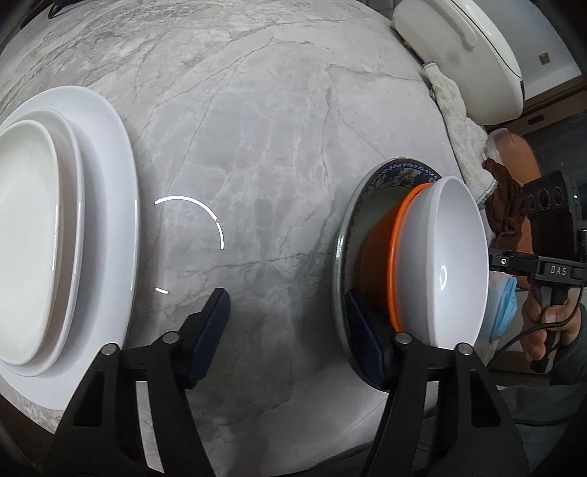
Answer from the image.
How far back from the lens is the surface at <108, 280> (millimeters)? 89
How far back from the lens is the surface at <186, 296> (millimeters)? 122
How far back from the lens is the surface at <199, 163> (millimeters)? 135
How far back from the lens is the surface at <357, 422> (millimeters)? 148
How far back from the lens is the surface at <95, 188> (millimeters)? 92
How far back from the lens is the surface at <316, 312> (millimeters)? 149
